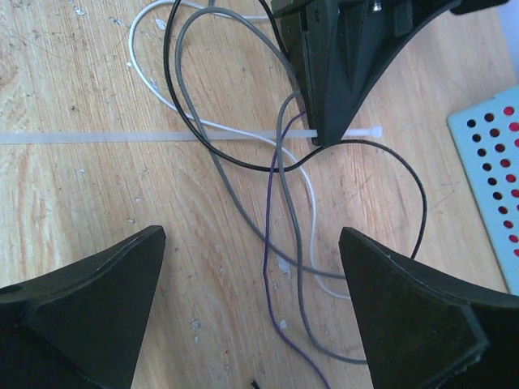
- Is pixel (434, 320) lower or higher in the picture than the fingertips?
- lower
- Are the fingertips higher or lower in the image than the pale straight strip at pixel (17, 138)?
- lower
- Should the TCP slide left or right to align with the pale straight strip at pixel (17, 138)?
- left
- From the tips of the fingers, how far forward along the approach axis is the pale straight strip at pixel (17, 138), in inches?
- 1 in
